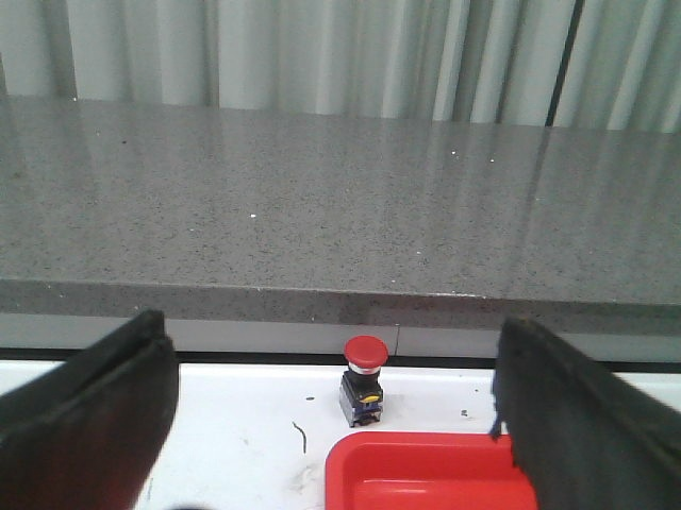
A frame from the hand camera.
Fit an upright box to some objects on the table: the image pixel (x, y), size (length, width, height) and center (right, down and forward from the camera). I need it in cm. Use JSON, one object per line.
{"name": "small bottle with red cap", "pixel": [361, 395], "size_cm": [3.6, 3.2, 7.4], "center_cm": [2.0, 11.7, 47.5]}

